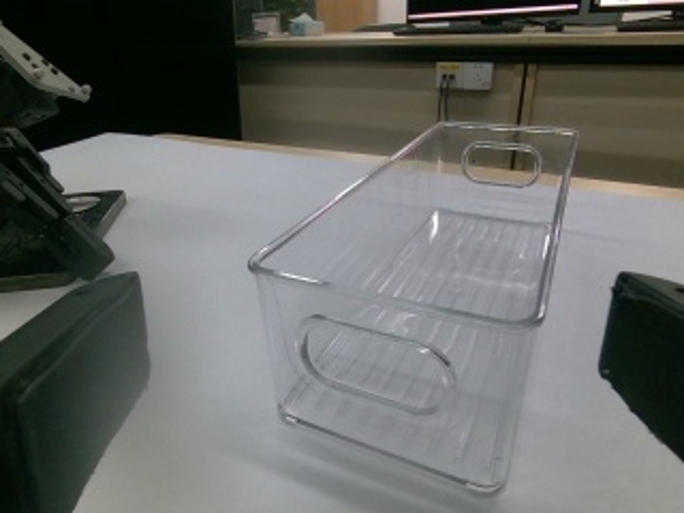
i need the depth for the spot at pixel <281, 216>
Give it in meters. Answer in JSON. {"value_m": 0.395}
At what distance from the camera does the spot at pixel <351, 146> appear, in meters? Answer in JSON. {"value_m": 1.734}
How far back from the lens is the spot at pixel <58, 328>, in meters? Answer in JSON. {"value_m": 0.065}
